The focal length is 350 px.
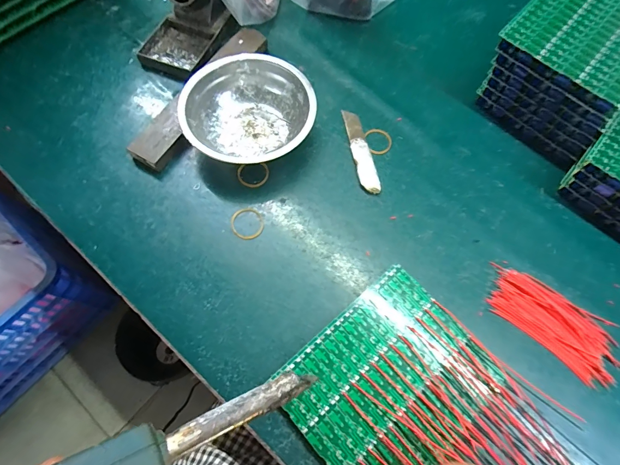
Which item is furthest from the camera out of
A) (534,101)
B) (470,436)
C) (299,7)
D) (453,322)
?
(299,7)

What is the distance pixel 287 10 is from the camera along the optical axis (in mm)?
440

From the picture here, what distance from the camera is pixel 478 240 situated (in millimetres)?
336

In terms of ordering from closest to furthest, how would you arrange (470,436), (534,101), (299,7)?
1. (470,436)
2. (534,101)
3. (299,7)

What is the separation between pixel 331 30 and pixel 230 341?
375 millimetres

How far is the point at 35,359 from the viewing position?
0.815 m

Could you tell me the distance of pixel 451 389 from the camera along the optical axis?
0.897 ft

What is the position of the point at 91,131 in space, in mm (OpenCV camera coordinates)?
(-228, -106, 364)

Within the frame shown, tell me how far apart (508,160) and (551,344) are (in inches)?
7.36

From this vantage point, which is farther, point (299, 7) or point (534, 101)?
point (299, 7)

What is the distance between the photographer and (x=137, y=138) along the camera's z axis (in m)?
0.346

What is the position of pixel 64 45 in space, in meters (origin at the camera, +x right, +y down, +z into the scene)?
(-0.282, -0.215, 0.400)

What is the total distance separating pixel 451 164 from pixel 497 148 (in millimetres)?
58

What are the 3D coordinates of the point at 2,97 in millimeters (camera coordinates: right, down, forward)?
(-321, -140, 364)

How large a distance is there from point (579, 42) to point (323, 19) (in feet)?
0.897

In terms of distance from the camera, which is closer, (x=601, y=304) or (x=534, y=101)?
(x=601, y=304)

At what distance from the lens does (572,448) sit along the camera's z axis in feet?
0.892

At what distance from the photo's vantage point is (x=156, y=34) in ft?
1.312

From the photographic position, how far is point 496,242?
0.336m

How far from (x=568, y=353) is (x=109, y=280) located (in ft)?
1.315

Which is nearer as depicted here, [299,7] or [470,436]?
[470,436]

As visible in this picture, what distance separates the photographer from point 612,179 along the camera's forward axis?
311 millimetres

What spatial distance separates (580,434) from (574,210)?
205 millimetres
